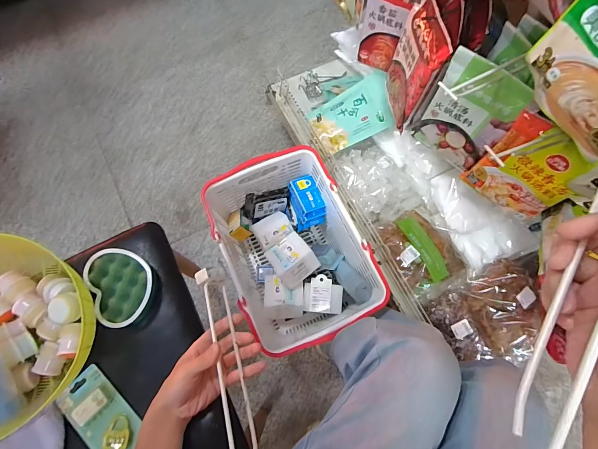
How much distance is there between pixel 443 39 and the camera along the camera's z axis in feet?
1.812

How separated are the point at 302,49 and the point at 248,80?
235 millimetres

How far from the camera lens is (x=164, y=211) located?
1031 mm

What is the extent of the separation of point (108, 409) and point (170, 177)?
73.9 centimetres

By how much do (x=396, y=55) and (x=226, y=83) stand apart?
0.690m

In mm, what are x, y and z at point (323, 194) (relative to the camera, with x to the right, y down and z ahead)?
(64, -80, 882)

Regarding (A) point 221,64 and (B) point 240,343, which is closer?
(B) point 240,343

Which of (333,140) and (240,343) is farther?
(333,140)

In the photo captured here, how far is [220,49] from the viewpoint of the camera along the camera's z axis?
1.239m

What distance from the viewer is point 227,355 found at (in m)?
0.495

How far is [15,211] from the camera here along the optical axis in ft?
3.253

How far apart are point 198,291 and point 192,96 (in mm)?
677

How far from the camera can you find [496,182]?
63.8 cm

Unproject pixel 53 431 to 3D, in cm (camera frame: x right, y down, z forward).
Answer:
(-33.4, 28.2, 45.7)

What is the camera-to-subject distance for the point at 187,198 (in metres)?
1.045

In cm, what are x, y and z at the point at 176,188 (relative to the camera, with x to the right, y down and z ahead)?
(-38.6, -11.3, 105.9)

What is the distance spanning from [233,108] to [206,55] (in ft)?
0.863

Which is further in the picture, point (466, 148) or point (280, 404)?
point (280, 404)

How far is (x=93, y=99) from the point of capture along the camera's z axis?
1.151 metres

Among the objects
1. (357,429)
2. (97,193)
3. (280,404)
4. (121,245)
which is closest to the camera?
(357,429)

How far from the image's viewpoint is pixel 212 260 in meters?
0.988

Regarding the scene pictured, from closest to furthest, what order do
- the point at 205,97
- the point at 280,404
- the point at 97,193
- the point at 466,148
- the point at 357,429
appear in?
the point at 357,429
the point at 466,148
the point at 280,404
the point at 97,193
the point at 205,97

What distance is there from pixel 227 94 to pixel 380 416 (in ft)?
3.547
